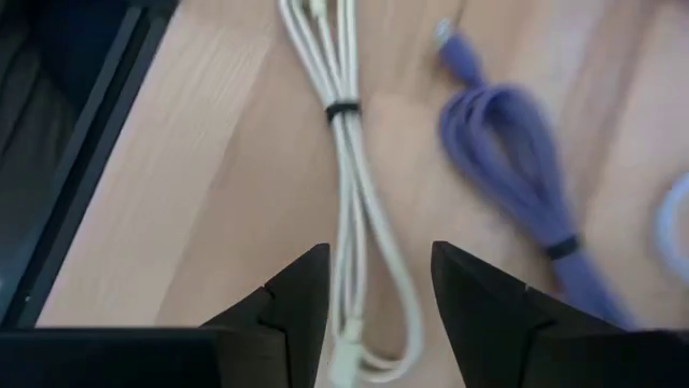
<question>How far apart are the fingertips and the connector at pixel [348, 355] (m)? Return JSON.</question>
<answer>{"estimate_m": 0.040}</answer>
